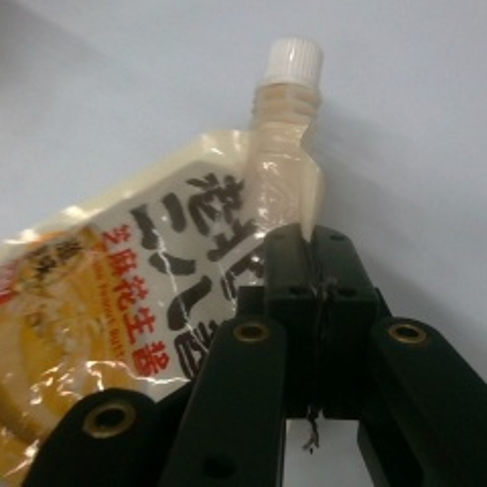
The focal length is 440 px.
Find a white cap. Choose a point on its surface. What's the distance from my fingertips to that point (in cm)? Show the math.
Where the fingertips would meet: at (293, 268), depth ≈ 11.2 cm
White cap: at (293, 65), depth ≈ 12.8 cm
Forward = object depth - fingertip depth = 12.8 - 11.2 = 1.6 cm
Right of the fingertips ≈ 0.1 cm
Down from the fingertips ≈ -5.8 cm
Total distance = √(forward² + right² + down²) = √(1.6² + 0.1² + (-5.8)²) = 6.0 cm
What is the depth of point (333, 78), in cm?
17.2
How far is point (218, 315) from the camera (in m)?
0.122
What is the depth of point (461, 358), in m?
0.067
